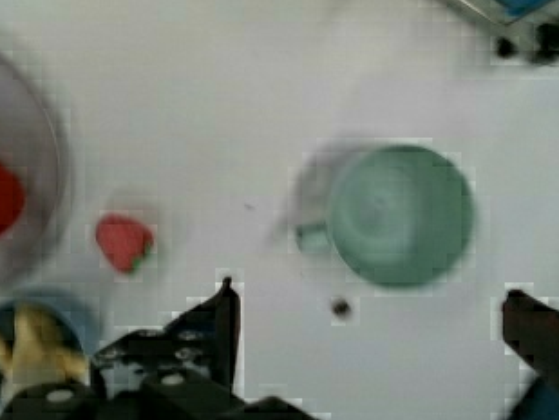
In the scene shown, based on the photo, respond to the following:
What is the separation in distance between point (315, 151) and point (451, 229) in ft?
0.440

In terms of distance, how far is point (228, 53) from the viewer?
0.492 meters

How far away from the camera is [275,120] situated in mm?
500

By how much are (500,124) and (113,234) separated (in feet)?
1.156

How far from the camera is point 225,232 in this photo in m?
0.491

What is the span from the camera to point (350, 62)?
0.504 m

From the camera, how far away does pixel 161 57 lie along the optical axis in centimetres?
48.7

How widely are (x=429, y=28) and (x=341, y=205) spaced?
18.0cm

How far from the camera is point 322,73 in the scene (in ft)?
1.648

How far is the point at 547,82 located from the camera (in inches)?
20.04

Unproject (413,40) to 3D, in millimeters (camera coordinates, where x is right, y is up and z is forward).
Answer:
(120, 152, 507)

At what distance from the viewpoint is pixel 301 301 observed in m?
0.486

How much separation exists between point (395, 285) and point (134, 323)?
225mm

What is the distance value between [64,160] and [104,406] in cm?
42.2

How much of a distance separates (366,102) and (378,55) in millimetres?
44

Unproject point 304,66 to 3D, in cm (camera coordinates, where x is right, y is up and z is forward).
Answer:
(2.3, 12.9, 50.1)

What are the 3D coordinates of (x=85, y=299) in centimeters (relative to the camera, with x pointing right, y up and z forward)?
(-16.8, -7.8, 47.9)

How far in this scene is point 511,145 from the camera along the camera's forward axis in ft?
1.651
